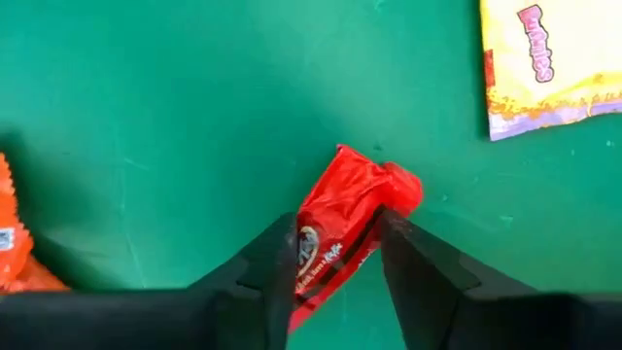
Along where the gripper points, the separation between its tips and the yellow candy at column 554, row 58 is 0.4 inches.
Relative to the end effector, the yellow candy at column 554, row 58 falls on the right.
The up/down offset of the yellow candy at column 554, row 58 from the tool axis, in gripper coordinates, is 2.2 inches up.
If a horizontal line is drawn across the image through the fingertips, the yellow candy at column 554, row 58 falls above it.
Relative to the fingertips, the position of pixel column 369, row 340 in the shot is lower.
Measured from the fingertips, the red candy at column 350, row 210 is 0.5 inches away.
